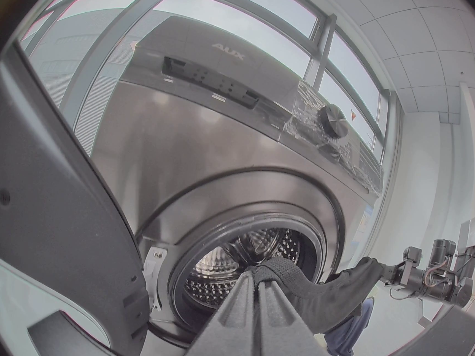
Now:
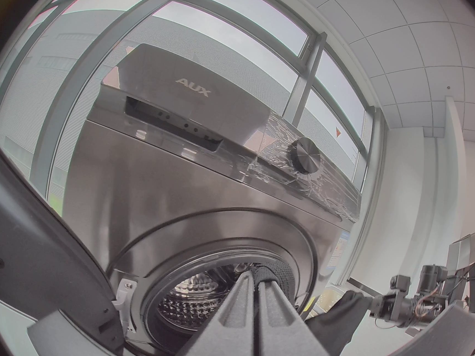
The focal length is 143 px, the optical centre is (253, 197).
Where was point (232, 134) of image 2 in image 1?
[267, 93]
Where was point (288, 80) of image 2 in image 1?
[300, 62]
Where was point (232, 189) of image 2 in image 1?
[268, 147]
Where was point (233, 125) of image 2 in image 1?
[268, 86]
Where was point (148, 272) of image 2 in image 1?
[179, 239]
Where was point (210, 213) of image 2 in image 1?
[246, 172]
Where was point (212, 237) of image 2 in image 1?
[247, 199]
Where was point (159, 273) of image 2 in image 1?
[190, 239]
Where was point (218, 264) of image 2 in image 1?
[252, 228]
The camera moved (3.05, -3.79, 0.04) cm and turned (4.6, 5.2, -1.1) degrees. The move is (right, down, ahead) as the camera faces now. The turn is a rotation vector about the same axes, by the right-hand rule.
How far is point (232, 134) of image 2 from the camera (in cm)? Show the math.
Same point in image 1: (267, 93)
Lens distortion: too large to triangulate
Estimated depth ~ 15.9 cm
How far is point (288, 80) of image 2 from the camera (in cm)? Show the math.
Same point in image 1: (300, 62)
Lens distortion: too large to triangulate
Estimated depth ~ 105.0 cm
